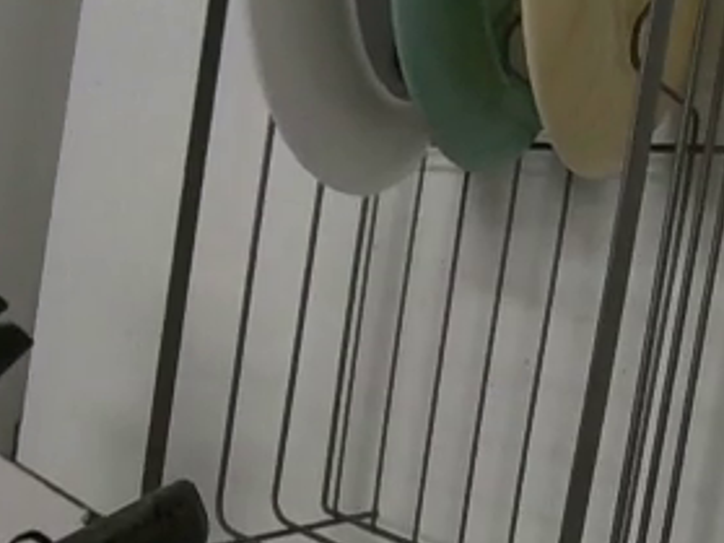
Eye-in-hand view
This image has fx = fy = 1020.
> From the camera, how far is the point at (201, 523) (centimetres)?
15.3 centimeters
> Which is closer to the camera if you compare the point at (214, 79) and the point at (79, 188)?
the point at (214, 79)
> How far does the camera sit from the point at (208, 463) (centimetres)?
66.8 centimeters
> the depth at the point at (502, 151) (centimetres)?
40.9 centimeters
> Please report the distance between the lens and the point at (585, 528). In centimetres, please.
43.0 centimeters
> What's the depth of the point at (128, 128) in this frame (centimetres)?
80.0 centimeters
